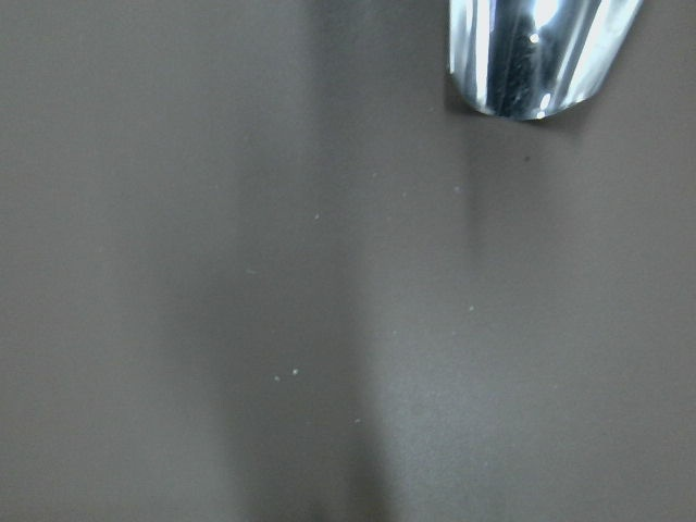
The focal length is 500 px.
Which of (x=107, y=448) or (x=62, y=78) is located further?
(x=107, y=448)

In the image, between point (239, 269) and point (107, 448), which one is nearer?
point (239, 269)

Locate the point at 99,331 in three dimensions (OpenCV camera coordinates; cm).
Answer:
(-14.6, 4.2, 29.3)

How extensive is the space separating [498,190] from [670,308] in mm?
109

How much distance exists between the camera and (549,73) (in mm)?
235

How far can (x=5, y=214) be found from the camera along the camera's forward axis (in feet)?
0.952

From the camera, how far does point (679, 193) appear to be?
0.255 meters

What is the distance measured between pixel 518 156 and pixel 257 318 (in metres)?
0.166

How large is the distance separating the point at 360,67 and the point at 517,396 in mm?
196

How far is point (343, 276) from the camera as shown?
0.276m

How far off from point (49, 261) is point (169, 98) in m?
0.118

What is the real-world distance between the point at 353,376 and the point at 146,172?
16.3 cm

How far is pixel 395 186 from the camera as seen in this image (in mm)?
268

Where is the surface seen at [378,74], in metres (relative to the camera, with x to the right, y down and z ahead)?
(0.015, -0.096, 0.262)

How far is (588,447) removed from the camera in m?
0.275

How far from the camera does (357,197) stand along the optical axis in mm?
271

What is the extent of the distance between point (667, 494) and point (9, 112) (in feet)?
1.390

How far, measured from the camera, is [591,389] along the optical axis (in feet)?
0.891

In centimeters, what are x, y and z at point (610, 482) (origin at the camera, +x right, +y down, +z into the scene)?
(14.4, 12.3, 27.7)

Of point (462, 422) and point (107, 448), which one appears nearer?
point (462, 422)

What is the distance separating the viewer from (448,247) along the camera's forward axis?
269mm
